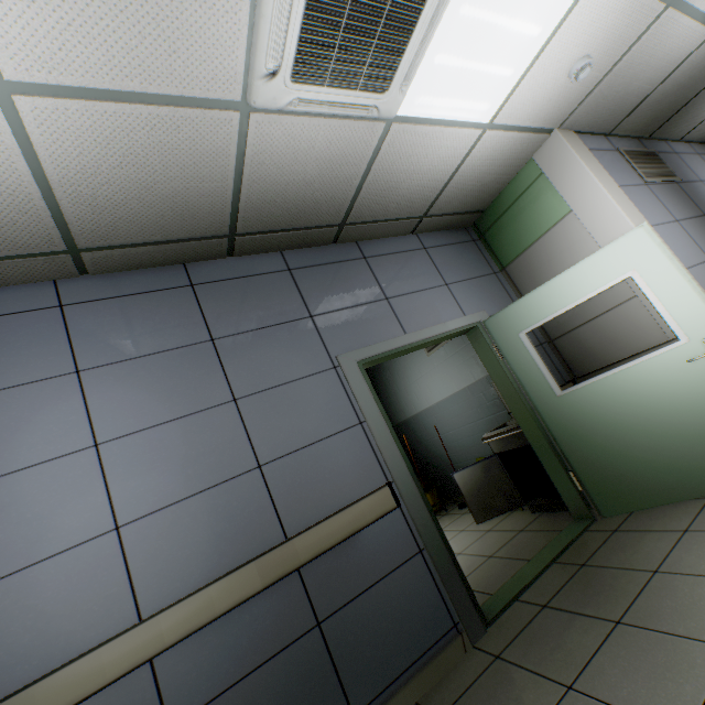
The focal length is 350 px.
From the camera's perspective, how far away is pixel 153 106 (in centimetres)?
170

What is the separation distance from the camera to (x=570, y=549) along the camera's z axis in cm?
291

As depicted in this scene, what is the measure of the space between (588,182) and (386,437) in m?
2.95

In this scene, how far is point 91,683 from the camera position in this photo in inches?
64.1

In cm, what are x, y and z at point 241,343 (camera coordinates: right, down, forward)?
(-83, -7, 266)

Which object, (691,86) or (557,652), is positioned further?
(691,86)

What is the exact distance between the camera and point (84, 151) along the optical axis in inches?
68.7

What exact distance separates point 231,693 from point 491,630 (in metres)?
1.66

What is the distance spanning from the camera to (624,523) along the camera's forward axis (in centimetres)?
289

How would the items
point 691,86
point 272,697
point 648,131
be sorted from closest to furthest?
point 272,697, point 691,86, point 648,131

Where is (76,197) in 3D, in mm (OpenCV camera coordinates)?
(-1514, -849, 1935)

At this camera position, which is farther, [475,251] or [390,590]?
[475,251]

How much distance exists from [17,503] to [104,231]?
62.8 inches

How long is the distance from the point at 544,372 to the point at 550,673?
220 cm

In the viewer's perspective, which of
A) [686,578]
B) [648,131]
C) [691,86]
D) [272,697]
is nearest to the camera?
[272,697]

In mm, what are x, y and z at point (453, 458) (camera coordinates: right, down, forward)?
(1650, 1740, 5770)

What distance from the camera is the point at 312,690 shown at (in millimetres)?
1948

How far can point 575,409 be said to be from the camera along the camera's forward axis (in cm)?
315

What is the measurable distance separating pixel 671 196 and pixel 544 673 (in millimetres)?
4584

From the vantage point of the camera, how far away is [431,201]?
3490 mm

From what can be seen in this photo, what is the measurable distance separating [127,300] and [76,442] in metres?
0.99

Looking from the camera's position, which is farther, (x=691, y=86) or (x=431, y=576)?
(x=691, y=86)

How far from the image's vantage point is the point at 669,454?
9.14ft
